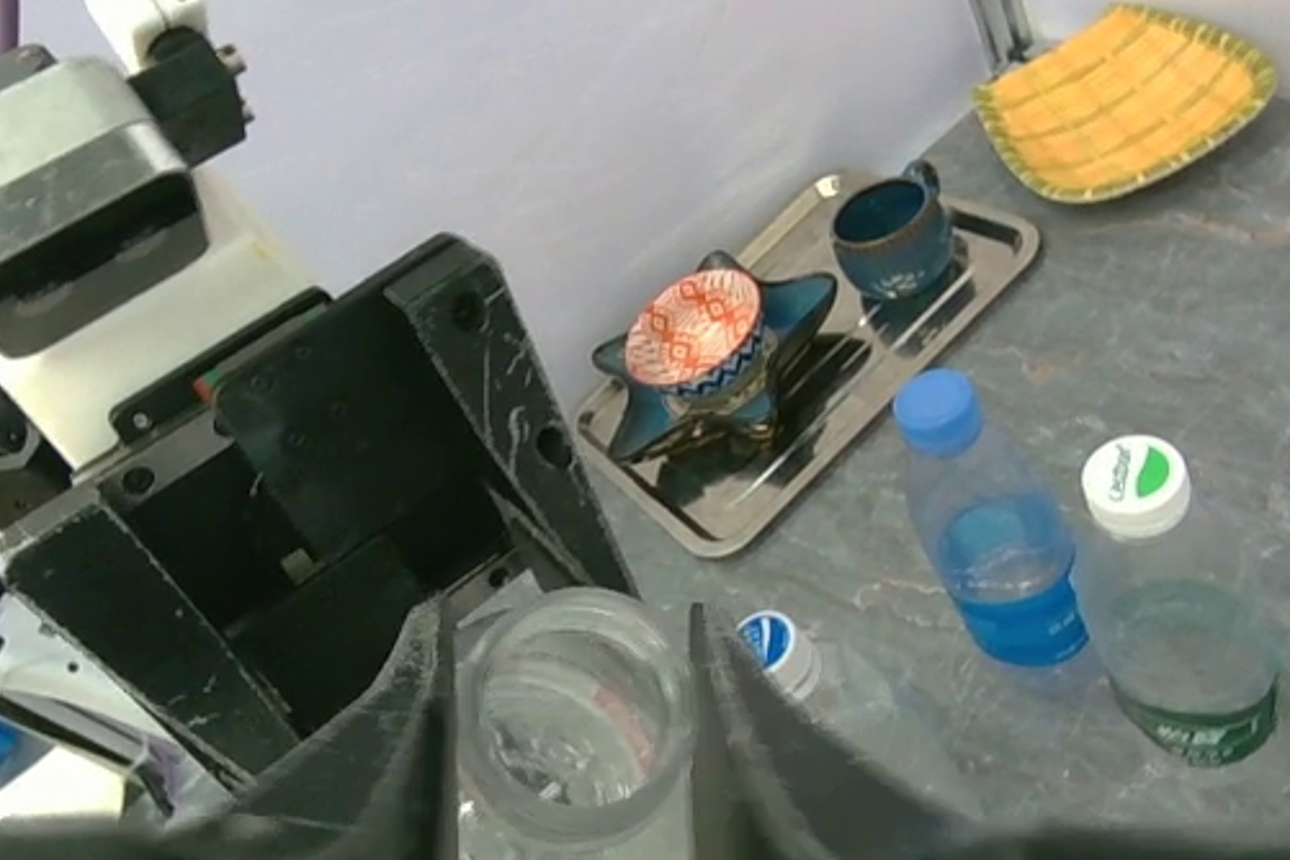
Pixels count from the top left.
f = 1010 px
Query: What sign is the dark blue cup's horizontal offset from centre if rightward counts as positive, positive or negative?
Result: positive
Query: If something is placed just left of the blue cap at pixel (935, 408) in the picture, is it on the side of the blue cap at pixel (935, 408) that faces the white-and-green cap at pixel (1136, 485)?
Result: no
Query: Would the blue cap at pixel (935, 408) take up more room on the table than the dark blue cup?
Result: no
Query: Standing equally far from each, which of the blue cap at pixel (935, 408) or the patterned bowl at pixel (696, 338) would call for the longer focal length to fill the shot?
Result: the blue cap
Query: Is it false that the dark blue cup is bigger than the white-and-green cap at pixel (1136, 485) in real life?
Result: no
